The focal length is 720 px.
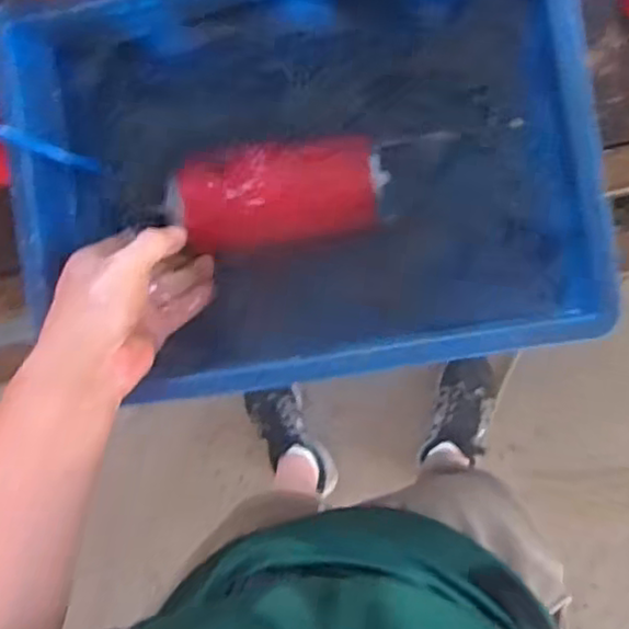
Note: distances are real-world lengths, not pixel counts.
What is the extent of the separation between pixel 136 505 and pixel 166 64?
110.6 centimetres

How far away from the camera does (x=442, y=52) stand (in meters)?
0.57

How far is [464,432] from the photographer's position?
1.29m

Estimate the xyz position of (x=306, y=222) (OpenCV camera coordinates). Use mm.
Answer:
(-6, -73, 577)

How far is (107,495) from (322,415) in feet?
1.56

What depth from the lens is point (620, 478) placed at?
4.290 feet

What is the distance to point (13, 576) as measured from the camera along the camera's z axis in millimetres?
409

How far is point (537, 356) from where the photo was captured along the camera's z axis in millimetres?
1313

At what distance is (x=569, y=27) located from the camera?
44.8cm

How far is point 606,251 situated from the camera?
17.45 inches

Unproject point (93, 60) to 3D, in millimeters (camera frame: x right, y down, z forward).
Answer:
(-172, -198, 567)

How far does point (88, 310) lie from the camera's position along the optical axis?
46.2 centimetres

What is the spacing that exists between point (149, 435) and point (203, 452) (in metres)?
0.12

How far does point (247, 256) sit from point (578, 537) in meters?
1.01

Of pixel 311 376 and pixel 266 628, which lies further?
pixel 311 376

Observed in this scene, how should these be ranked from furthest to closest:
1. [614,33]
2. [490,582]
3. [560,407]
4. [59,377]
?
[560,407] > [614,33] > [490,582] > [59,377]

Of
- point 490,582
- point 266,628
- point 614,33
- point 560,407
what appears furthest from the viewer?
point 560,407

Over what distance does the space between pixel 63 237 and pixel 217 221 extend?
11.9cm

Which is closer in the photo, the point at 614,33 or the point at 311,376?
the point at 311,376

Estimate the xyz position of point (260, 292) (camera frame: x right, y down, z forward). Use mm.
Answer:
(-45, -19, 602)

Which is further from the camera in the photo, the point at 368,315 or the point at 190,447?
the point at 190,447

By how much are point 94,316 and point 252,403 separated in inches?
37.03

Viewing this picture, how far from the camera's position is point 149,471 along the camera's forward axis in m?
1.50
